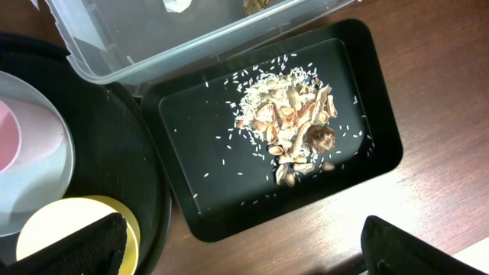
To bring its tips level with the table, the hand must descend 0.222 m.
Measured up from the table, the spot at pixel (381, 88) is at 0.037 m.
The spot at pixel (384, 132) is 0.024 m above the table.
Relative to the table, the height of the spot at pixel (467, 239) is 0.000 m.
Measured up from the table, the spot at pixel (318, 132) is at 0.022 m.
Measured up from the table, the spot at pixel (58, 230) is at 0.042 m.
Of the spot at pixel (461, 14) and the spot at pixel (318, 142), the spot at pixel (318, 142) is higher.
